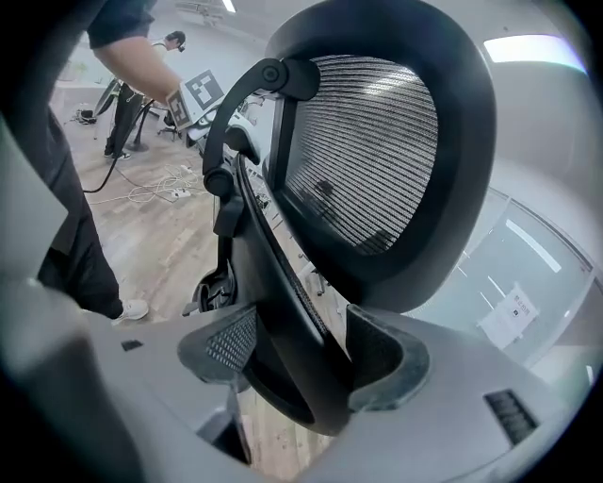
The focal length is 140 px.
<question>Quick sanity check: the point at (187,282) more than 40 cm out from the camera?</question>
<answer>yes</answer>
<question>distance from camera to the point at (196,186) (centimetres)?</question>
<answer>149.5 cm from the camera.</answer>
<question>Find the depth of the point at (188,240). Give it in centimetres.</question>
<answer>Somewhere near 101.7 cm.</answer>
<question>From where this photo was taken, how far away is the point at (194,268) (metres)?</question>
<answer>Depth: 0.911 m.</answer>
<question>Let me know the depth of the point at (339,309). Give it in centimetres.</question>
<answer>The point at (339,309) sits about 184.8 cm away.</answer>
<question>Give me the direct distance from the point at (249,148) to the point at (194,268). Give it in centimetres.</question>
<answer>About 104.2 cm.</answer>
